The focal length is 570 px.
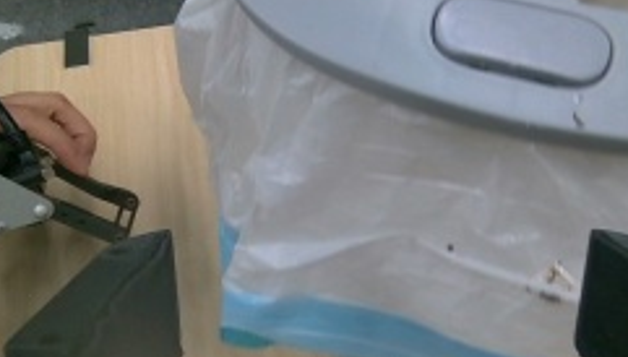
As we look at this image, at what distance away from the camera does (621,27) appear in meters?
0.135

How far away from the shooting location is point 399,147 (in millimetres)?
148

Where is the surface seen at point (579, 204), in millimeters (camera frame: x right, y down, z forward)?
(65, 6, 138)

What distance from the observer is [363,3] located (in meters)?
0.143

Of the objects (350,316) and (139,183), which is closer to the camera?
(350,316)

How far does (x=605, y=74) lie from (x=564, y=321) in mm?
64

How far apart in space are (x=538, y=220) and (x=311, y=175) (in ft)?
0.201

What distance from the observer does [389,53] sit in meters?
0.136

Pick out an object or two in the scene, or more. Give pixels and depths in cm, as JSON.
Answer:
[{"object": "button", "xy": [522, 37], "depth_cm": 13.4}]

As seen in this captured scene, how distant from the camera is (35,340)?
0.212 ft

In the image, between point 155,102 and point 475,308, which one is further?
point 155,102

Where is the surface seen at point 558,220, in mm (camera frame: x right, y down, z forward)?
(62, 11, 141)

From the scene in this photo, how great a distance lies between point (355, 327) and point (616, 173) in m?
0.092

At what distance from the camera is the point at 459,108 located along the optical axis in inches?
5.09

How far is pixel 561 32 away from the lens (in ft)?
0.442

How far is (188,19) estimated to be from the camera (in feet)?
0.594

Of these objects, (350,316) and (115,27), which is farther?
(115,27)
